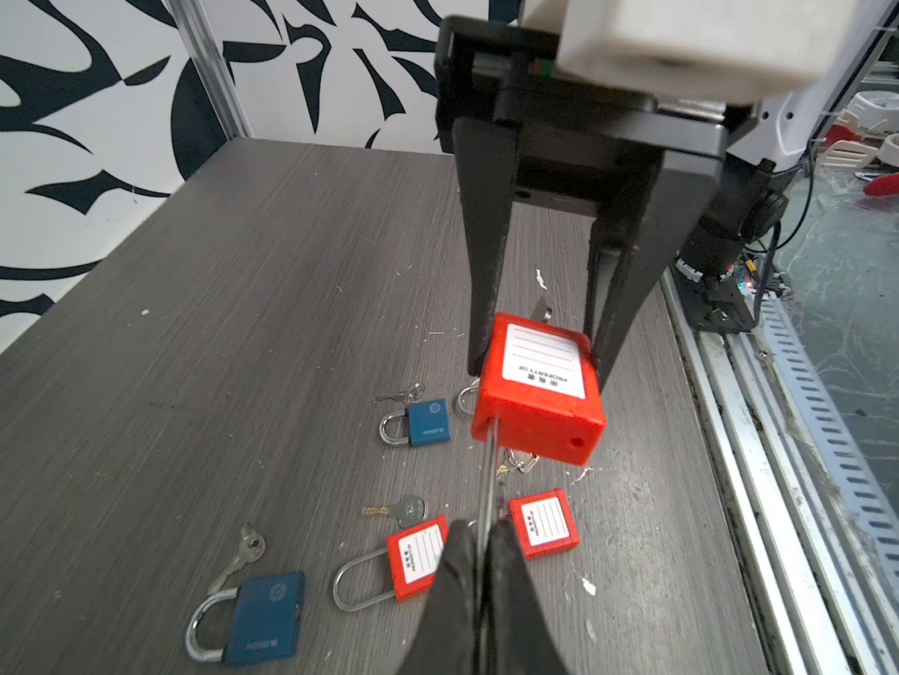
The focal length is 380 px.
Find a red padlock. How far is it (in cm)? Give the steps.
Location: (538, 378)
Edges: (530, 452), (561, 328)
Apparent size = √((561 − 530)² + (452 − 328)²) = 128 px
True size ≈ 4.5 cm
Depth = focal length × true size ÷ apparent size = 380 × 4.5 ÷ 128 = 13.4 cm
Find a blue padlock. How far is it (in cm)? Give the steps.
Location: (269, 599)
Edges: (187, 630), (300, 613)
Apparent size = √((300 − 187)² + (630 − 613)²) = 114 px
True size ≈ 7.7 cm
Depth = focal length × true size ÷ apparent size = 380 × 7.7 ÷ 114 = 25.7 cm
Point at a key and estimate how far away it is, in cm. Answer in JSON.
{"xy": [409, 510], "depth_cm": 30.7}
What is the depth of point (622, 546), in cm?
29.8
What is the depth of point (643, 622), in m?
0.269
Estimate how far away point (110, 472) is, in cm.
32.1
